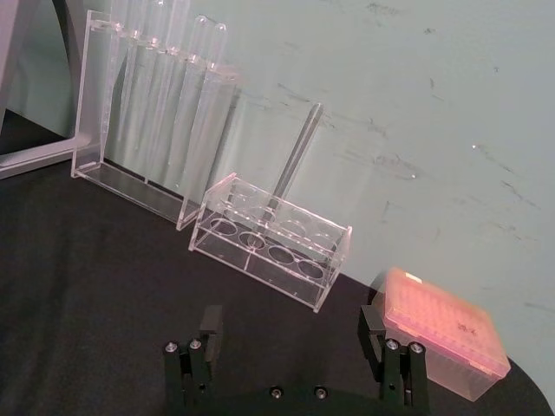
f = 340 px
Tell me the distance from the viewpoint to the point at column 509, row 319. Report lengths in metres. Answer: 0.401
How far is the point at column 290, row 136 from the point at column 466, row 57? Report lengths in metres. Answer: 0.189
i need the depth for the point at column 466, row 57
Report lengths in metres. Answer: 0.318
